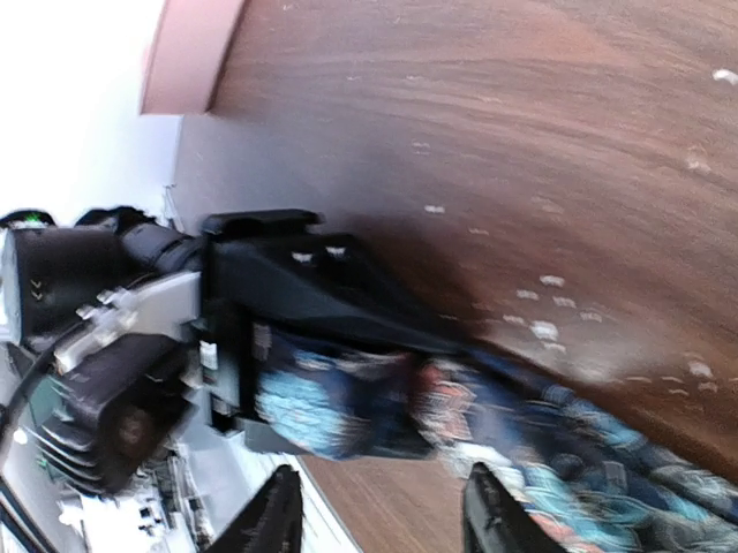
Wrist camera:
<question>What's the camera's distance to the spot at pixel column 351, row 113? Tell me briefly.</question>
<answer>About 184 millimeters.</answer>
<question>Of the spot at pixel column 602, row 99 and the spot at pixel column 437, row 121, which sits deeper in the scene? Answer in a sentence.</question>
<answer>I'd go with the spot at pixel column 437, row 121.</answer>
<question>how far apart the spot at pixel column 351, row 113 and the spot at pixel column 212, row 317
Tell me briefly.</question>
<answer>118 millimeters</answer>
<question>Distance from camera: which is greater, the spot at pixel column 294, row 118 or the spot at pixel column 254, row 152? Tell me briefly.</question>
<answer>Farther: the spot at pixel column 254, row 152</answer>
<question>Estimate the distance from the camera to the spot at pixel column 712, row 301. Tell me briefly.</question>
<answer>72 millimeters, roughly.</answer>
